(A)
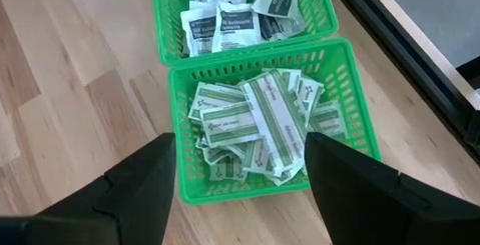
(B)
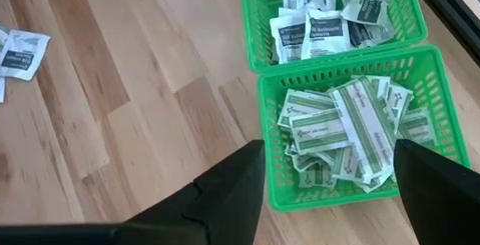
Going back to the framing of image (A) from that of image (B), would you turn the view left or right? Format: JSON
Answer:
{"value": "right"}
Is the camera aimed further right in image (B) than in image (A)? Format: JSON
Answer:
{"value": "no"}
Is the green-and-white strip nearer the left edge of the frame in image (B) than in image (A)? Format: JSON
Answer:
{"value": "no"}
